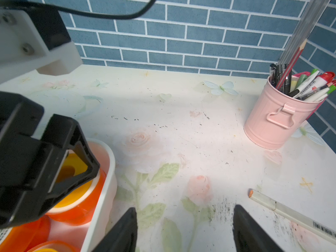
| the bare flowered tabletop @ (174,135) range from camera | 313 mm |
| depth to pixel (141,205) | 215 mm |
| distance the bare flowered tabletop @ (174,135) to pixel (154,17) | 358 mm |
| pixel (247,99) range from camera | 419 mm |
| pixel (12,42) depth from viewpoint | 102 mm |
| range pixel (141,205) to pixel (233,70) | 538 mm |
| d(pixel (12,42), pixel (231,150)) | 314 mm |
| range pixel (247,99) to pixel (101,127) | 410 mm |
